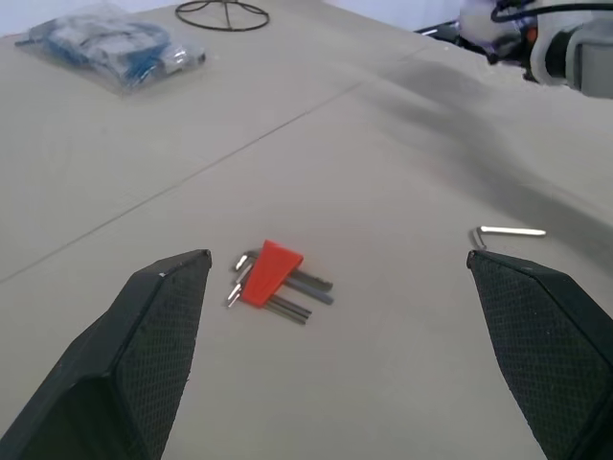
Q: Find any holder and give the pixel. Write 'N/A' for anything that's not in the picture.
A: (269, 273)
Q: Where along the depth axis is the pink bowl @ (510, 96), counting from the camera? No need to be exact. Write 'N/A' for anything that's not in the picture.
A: N/A
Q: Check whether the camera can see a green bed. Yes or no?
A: no
